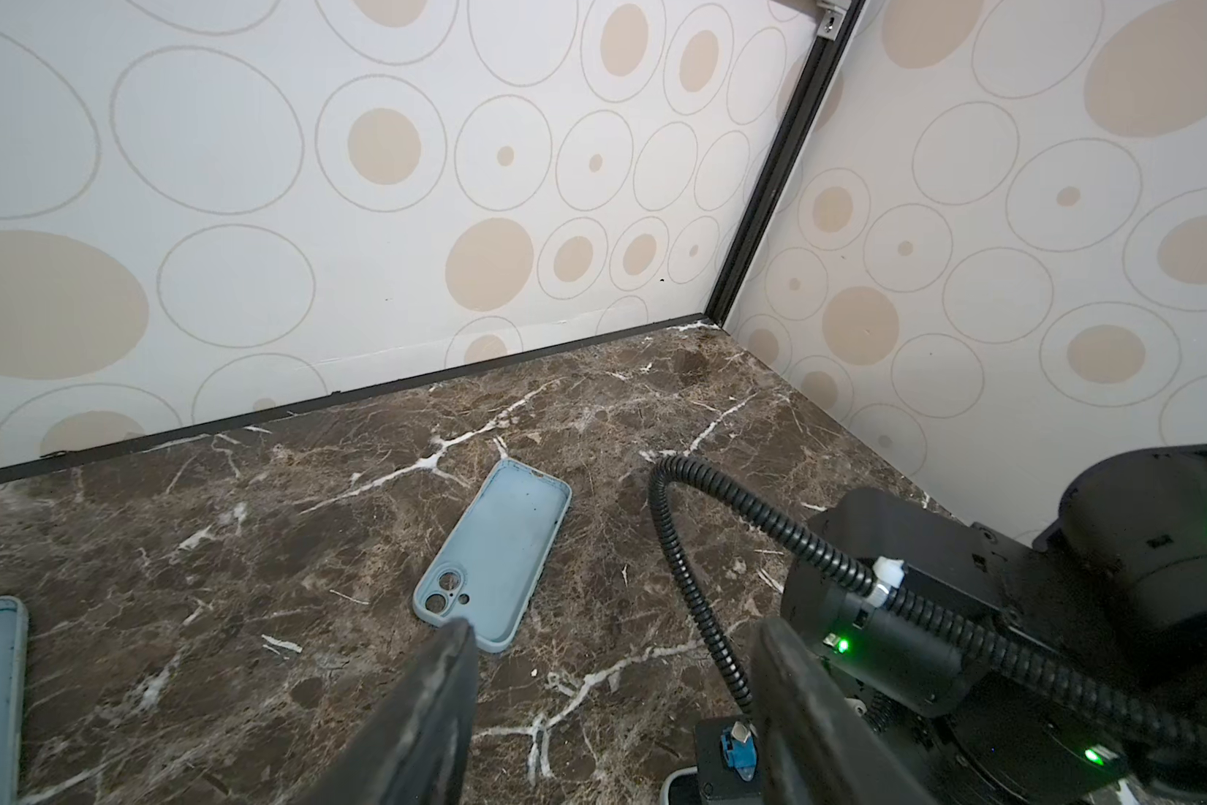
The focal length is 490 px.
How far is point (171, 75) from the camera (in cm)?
30.9
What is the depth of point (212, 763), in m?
0.256
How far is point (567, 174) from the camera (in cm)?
53.3
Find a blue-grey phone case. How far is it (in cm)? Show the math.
Position in the image: (484, 572)
Edges: (451, 531), (540, 574)
Apparent size = √((540 − 451)² + (574 − 531)²) = 99 px
Physical size ≈ 7.7 cm
Depth = focal length × physical size ÷ apparent size = 490 × 7.7 ÷ 99 = 38.1 cm
